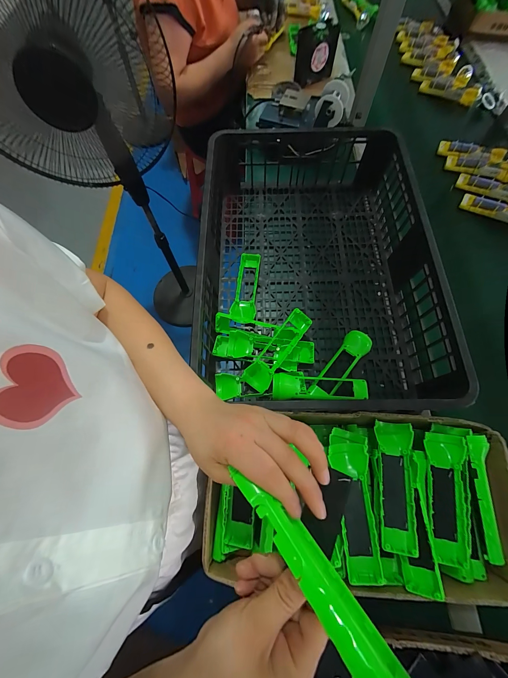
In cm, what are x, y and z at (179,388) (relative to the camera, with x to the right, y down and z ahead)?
(-7.5, 5.0, 26.9)

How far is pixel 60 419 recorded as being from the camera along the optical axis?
0.168 m

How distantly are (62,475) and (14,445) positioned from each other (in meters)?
0.035

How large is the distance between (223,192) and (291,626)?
761mm

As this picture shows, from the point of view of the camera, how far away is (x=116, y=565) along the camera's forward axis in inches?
6.50

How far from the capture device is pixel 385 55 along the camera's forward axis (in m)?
0.661

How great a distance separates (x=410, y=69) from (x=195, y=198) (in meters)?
1.254

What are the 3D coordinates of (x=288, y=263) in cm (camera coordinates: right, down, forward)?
(7.9, -17.5, 61.7)

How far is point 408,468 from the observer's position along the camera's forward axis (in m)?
0.379

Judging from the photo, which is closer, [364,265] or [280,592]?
[280,592]

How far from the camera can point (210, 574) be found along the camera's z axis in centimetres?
34.7

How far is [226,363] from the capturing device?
523 mm

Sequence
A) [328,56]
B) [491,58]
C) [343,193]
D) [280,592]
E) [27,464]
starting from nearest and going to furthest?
[27,464], [280,592], [343,193], [328,56], [491,58]

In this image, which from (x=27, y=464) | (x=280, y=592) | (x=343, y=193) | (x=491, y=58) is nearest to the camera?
(x=27, y=464)

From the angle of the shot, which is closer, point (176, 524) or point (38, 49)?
point (176, 524)

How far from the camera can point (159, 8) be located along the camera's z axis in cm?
74.0

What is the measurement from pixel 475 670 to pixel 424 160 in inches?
43.92

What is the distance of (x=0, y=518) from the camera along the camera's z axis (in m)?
0.134

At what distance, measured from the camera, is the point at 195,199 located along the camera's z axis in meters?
1.794

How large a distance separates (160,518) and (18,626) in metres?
0.084

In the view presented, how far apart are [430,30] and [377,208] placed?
3.205ft

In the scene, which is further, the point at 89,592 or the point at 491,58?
the point at 491,58

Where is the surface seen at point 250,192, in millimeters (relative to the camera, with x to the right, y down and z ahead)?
(-9, -381, 691)
